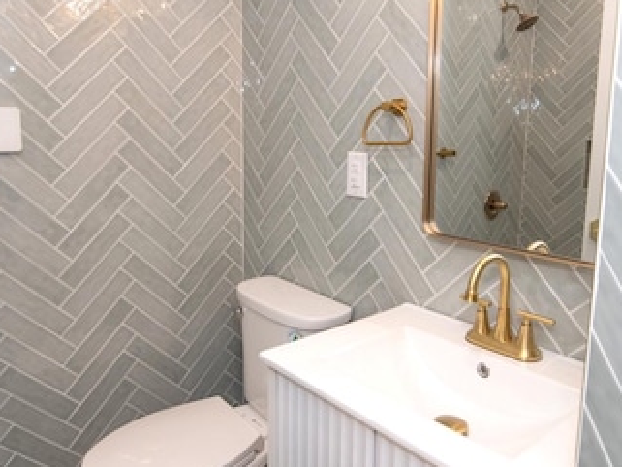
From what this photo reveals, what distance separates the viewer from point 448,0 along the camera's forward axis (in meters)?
1.26

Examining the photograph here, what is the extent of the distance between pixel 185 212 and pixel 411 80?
35.6 inches

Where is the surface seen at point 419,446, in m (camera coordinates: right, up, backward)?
(0.17, -0.33, -0.85)

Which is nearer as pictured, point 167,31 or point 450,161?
point 450,161

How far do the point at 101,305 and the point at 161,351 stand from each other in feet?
0.94

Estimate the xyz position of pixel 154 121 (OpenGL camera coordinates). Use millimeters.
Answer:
(-518, 372, -1718)

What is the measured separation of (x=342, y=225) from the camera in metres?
1.61

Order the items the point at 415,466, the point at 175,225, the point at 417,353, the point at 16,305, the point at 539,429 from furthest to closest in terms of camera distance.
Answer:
1. the point at 175,225
2. the point at 16,305
3. the point at 417,353
4. the point at 539,429
5. the point at 415,466

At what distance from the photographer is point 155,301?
71.5 inches

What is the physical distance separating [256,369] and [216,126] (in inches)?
33.1

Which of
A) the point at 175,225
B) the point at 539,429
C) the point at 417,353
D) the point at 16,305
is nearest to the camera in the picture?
the point at 539,429

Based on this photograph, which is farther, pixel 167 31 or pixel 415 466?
pixel 167 31

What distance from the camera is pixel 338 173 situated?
5.25 ft

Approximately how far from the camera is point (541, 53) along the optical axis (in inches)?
45.0

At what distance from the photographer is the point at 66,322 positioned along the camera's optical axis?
64.4 inches

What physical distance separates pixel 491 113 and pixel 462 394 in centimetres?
64

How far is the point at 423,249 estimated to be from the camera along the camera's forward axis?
140cm

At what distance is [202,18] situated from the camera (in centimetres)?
177

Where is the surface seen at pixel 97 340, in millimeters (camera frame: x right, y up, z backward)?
(-689, -339, -1708)

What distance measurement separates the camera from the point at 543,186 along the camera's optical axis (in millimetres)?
1177

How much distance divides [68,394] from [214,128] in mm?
993

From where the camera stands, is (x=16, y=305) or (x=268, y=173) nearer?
(x=16, y=305)

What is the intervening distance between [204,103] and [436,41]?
34.2 inches
